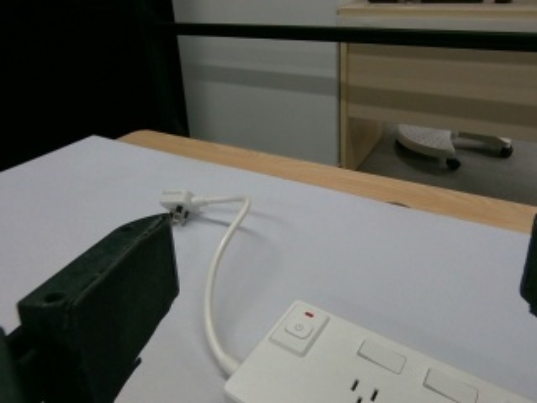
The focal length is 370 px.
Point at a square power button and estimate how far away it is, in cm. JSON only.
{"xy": [299, 329], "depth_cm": 25.3}
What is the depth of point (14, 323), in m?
0.296
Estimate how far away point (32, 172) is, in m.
0.538
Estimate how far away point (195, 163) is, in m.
0.545
